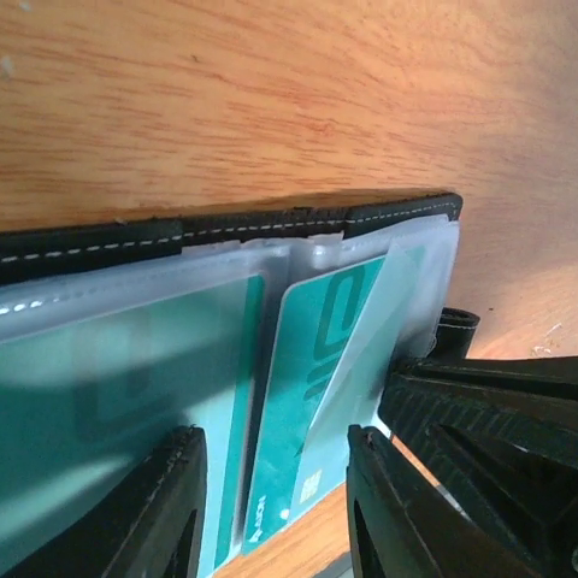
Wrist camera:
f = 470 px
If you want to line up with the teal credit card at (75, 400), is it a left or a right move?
left

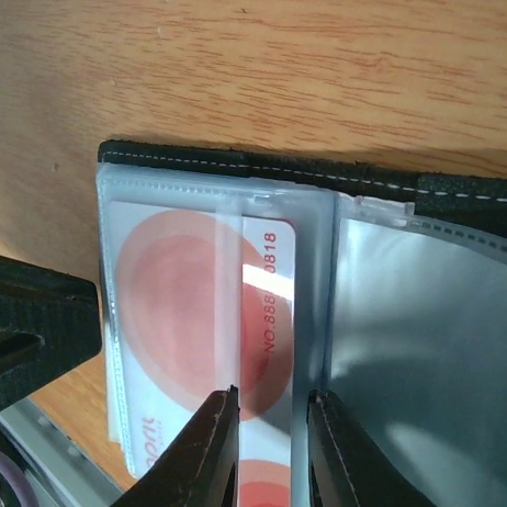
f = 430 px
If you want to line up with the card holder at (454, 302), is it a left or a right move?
right

